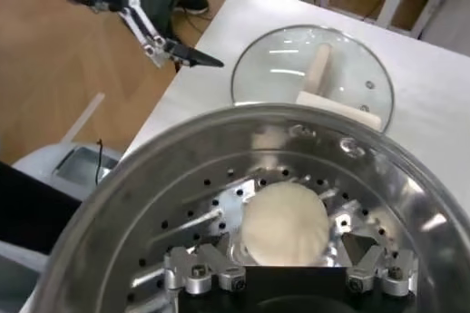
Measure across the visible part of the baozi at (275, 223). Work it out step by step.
Real size ≈ 7.4 cm
Opposite edges: (241, 223), (329, 223)
Size in pixels = 329 - 241 = 88 px
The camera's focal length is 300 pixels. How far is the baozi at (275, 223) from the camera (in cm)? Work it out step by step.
Distance = focal length × real size / size in pixels = 300 × 7.4 / 88 = 25.2 cm
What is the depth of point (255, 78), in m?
0.526
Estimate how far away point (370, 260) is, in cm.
16.4
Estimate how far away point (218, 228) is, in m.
0.274
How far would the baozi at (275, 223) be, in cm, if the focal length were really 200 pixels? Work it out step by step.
Distance = focal length × real size / size in pixels = 200 × 7.4 / 88 = 16.8 cm
